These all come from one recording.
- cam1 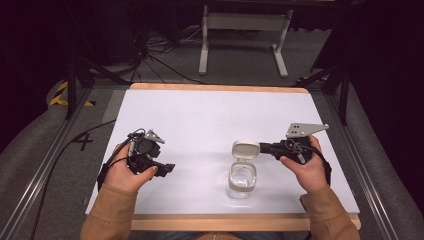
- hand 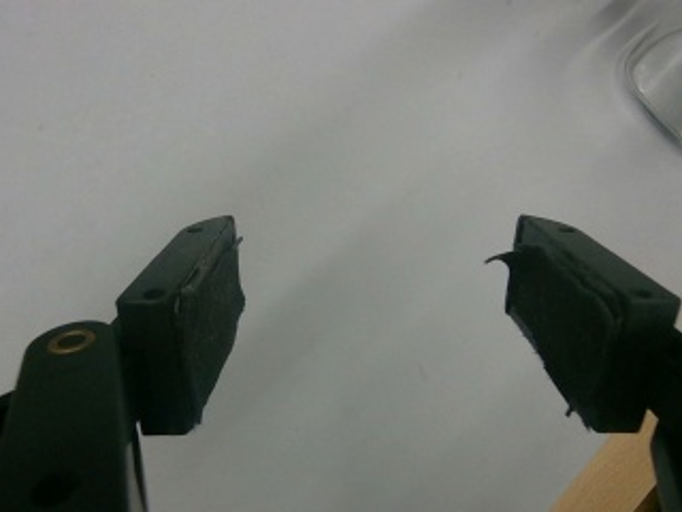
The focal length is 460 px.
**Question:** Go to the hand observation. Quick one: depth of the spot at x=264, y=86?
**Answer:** The range from the camera to the spot at x=264, y=86 is 21.8 cm.

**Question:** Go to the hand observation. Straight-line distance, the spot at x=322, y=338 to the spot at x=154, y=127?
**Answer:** The direct distance between the spot at x=322, y=338 and the spot at x=154, y=127 works out to 12.2 cm.

